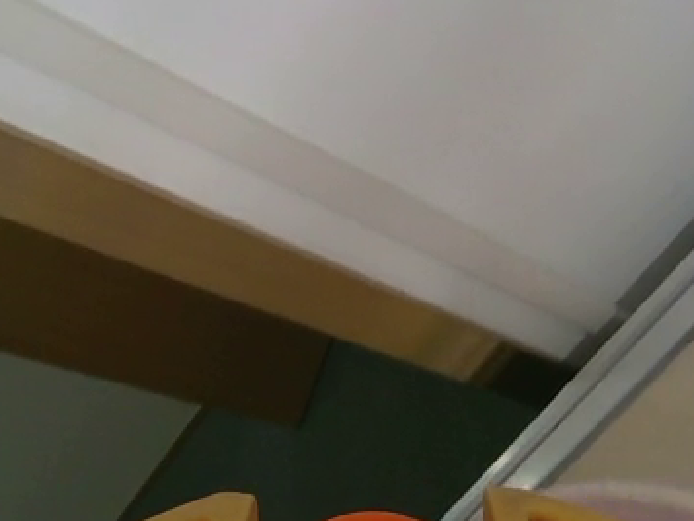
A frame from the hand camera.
(1) Is the spot at (511, 149) in front of the spot at (595, 260), as seen from the camera?
(A) Yes (B) No
Solution: A
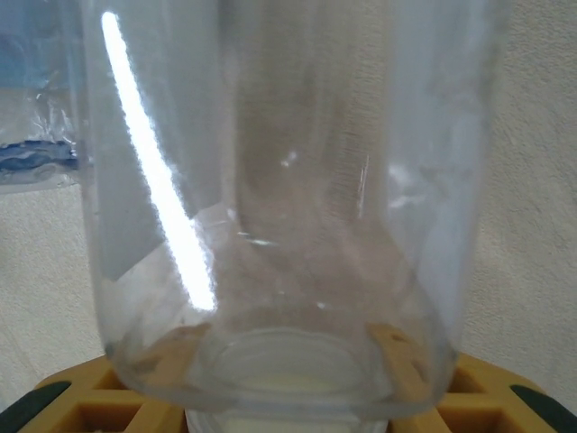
(2) Is the spot at (492, 405) in front of the spot at (234, 108), as seen from the camera?
(A) Yes (B) No
Solution: A
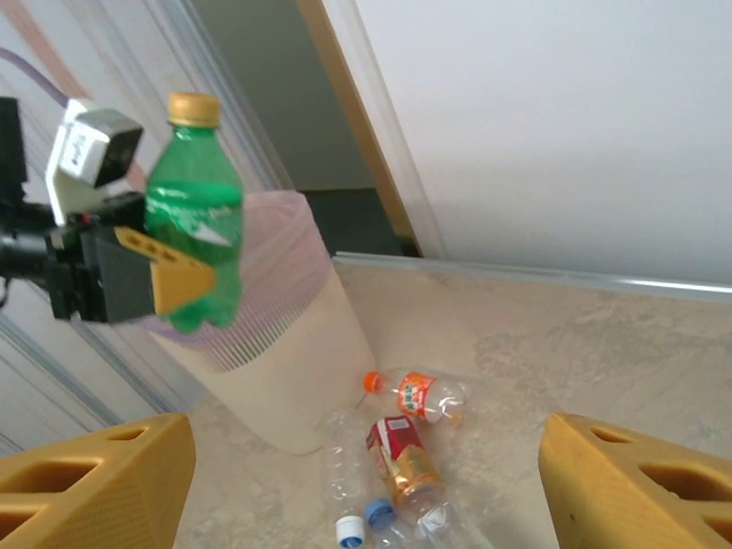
(3) Is the spot at (74, 388) in front of the spot at (231, 121), as seen from the camera?
(A) Yes (B) No
Solution: A
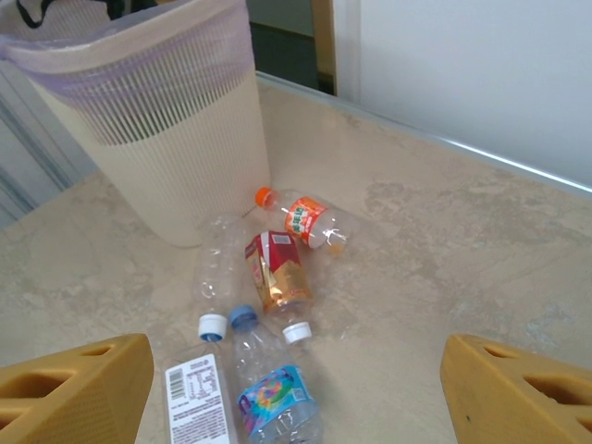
(4) Is the spot at (62, 85) in front of the spot at (149, 131), as seen from the camera?
(A) Yes (B) No
Solution: A
